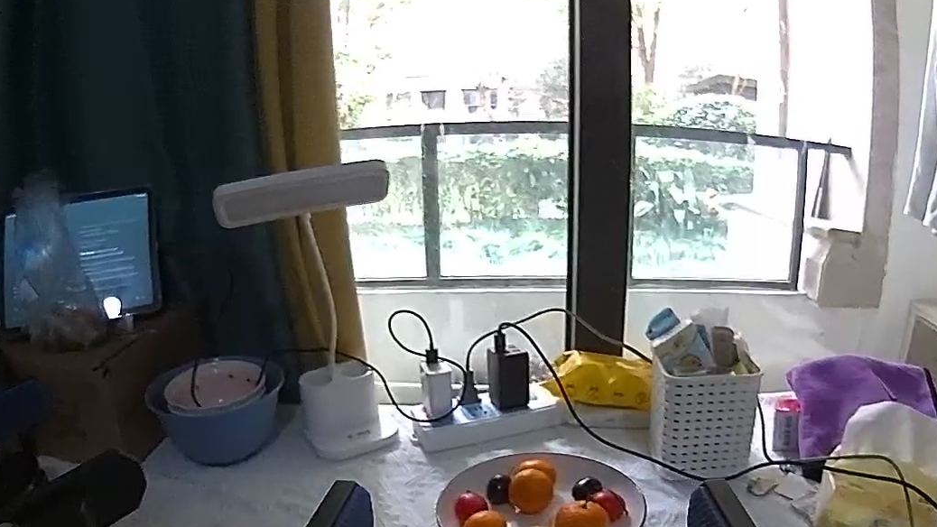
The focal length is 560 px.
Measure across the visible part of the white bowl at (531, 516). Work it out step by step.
Real span: about 17.7 cm
Edges: (436, 516), (644, 516)
Span in the image = 644 - 436 = 208 px
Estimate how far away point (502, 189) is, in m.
2.09
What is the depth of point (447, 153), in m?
2.03
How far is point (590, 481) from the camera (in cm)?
49.3
